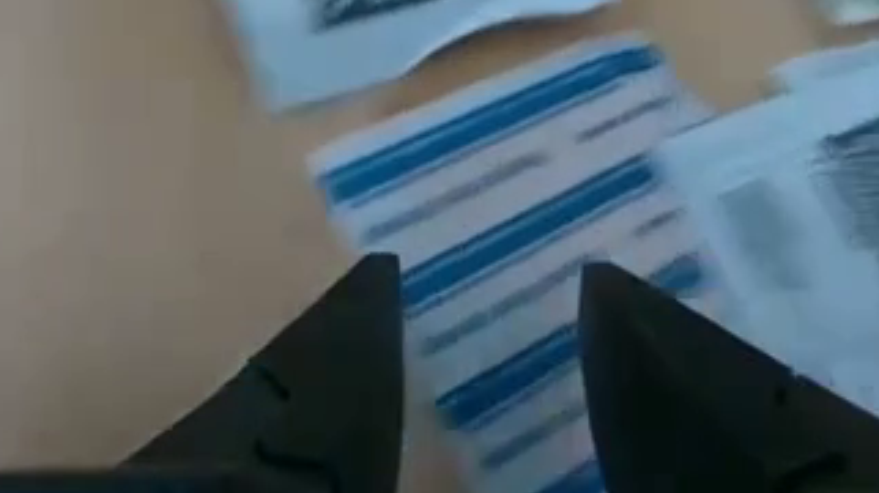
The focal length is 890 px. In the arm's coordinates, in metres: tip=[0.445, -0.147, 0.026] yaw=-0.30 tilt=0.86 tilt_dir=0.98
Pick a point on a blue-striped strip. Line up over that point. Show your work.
Blue-striped strip: pixel (502, 201)
Spot straight below the gripper: (470, 320)
Error right in the image ≈ 0.004 m
Error up in the image ≈ 0.017 m
Image right, in the arm's axes = (cos(yaw), sin(yaw)) = (cos(-0.30), sin(-0.30)) = (0.955, -0.296)
Image up, in the arm's axes = (-sin(yaw), cos(yaw)) = (0.296, 0.955)
Move = error right × image right + error up × image up = 0.004 × (0.955, -0.296) + 0.017 × (0.296, 0.955) = (0.009, 0.015) m
Target = tip + move = (0.445, -0.147) + (0.009, 0.015) = (0.454, -0.132) m
Length of the move = √(0.009² + 0.015²) = 0.017 m
Already lined up (within 0.02 m)? 0.017 < 0.02, so yes
